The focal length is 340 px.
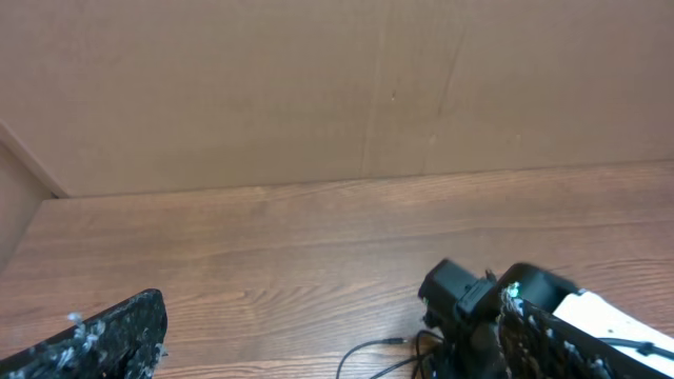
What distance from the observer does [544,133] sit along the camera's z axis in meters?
0.753

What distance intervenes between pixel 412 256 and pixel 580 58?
0.477m

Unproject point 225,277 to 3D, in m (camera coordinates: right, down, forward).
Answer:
(-0.216, 0.168, 0.657)

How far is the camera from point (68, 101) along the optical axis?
23.41 inches

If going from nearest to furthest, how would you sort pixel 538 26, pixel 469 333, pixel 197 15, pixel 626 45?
pixel 469 333
pixel 197 15
pixel 538 26
pixel 626 45

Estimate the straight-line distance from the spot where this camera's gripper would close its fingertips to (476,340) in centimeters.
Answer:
32.8

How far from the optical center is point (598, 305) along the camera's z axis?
0.941ft

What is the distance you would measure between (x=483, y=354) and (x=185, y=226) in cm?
60.9

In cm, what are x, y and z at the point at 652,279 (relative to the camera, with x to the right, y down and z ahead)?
(61.0, 17.4, 65.9)

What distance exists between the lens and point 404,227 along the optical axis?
0.731 meters

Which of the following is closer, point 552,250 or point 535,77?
point 535,77

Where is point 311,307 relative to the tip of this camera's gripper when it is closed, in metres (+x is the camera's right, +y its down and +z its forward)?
(-0.048, 0.180, 0.526)

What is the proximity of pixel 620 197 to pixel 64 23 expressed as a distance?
1.124 m

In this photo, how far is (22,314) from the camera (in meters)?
0.610

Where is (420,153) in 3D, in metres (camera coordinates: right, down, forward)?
(0.185, -0.083, 0.767)

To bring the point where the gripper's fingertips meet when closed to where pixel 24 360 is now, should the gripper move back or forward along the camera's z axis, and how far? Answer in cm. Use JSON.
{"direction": "back", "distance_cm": 3.7}

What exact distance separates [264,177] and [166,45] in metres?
0.335

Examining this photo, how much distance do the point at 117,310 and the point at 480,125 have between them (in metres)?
0.751

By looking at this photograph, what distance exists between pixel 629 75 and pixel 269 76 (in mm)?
679

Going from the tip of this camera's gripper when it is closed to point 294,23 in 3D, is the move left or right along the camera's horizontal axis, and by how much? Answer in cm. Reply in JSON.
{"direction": "left", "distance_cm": 6.6}

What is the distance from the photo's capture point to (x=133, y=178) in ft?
2.467

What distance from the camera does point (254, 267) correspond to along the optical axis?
671 millimetres

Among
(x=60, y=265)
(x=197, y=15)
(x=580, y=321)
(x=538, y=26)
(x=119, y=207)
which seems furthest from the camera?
(x=119, y=207)

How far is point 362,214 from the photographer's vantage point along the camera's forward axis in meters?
0.753

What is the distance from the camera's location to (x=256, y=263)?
67.6 cm

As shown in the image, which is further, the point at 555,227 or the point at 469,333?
the point at 555,227

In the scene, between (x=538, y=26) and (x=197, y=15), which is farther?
(x=538, y=26)
